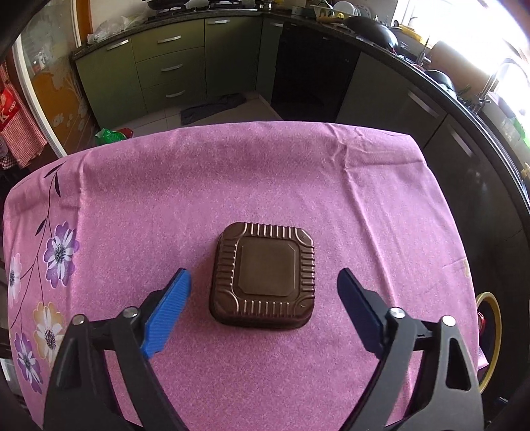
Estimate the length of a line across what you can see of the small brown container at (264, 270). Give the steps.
Real size ≈ 5.9 cm
Opposite edges: (213, 271), (314, 281)
Size in pixels = √((314 − 213)² + (281 − 271)²) = 101 px
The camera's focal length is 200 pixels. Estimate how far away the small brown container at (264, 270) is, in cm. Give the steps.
Depth = focal length × real size ÷ size in pixels = 200 × 5.9 ÷ 101 = 11.7 cm
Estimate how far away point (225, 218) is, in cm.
15.6
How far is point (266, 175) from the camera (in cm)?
17.6
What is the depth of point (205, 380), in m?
0.098
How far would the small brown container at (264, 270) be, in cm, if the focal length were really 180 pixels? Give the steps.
Depth = focal length × real size ÷ size in pixels = 180 × 5.9 ÷ 101 = 10.5 cm
